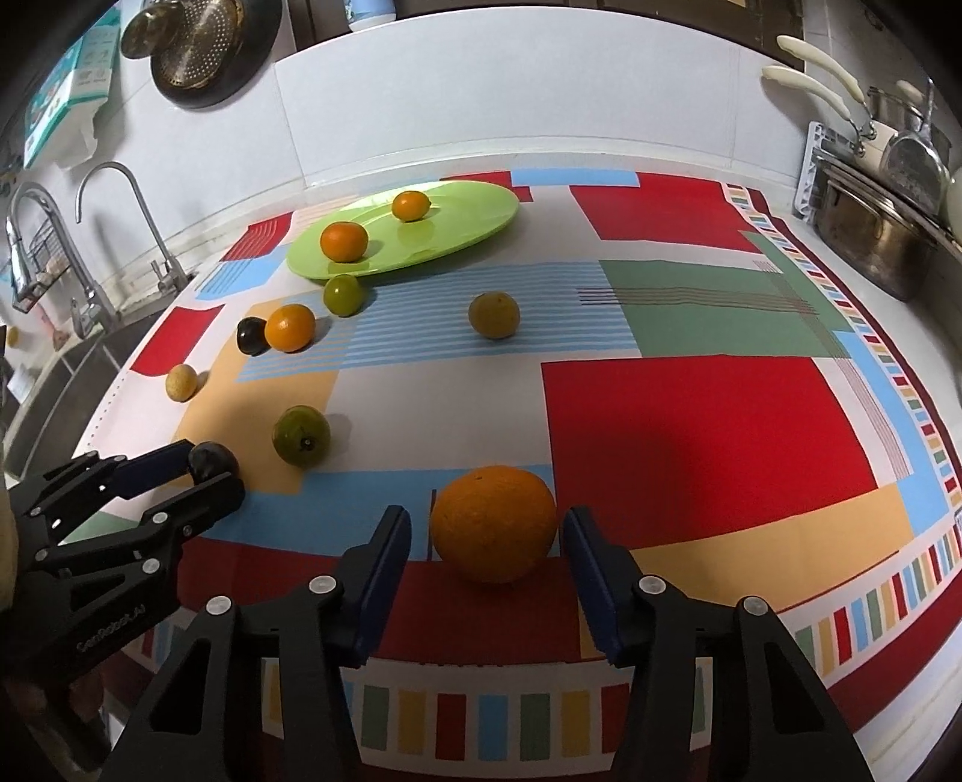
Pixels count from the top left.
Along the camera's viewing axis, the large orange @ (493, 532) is 99 millimetres out.
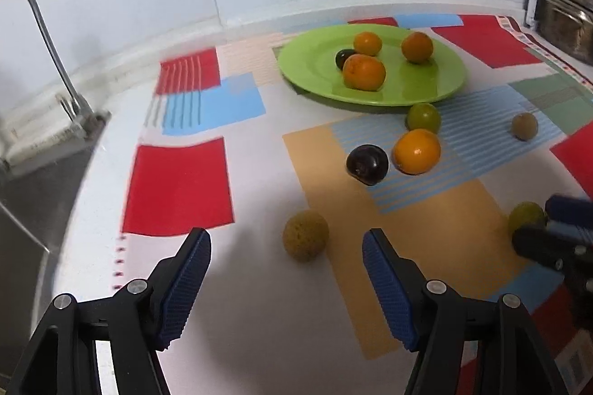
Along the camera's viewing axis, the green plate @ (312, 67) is 296 millimetres out.
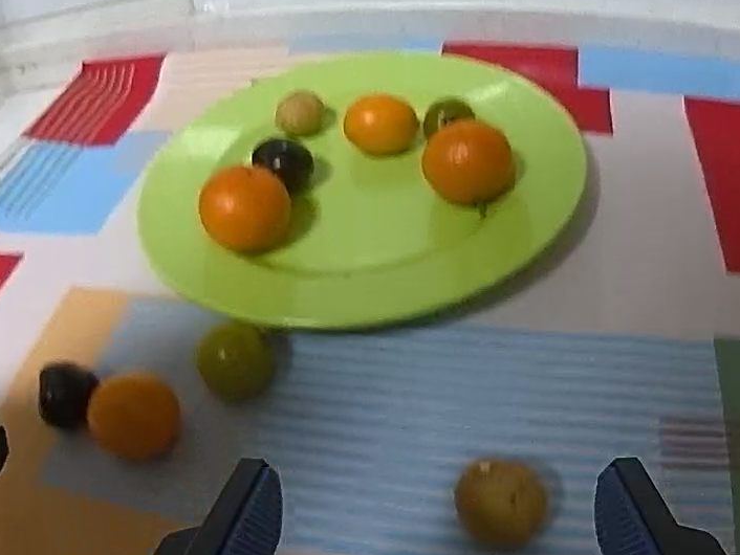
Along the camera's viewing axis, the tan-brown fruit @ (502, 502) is 175 millimetres out.
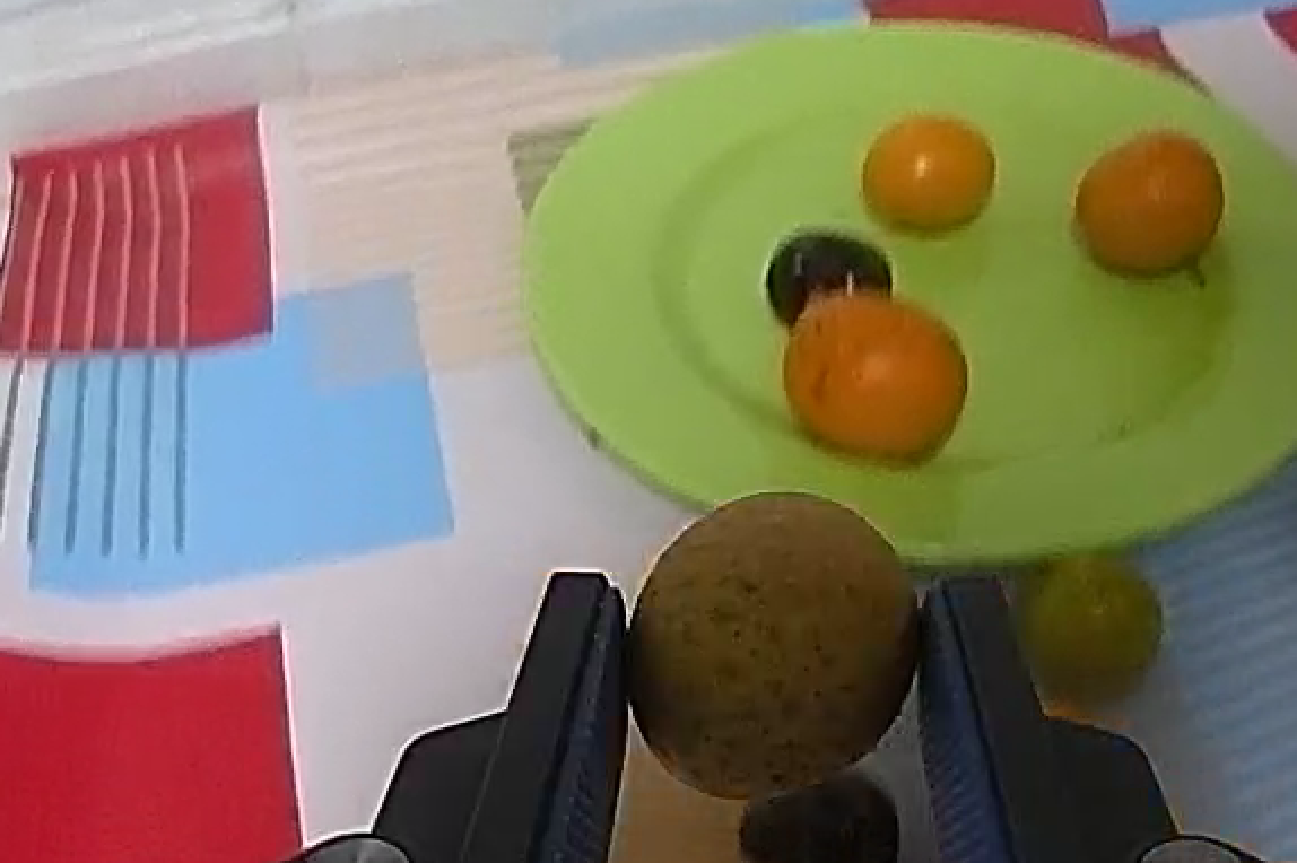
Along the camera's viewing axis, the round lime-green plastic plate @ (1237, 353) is 329 millimetres out.
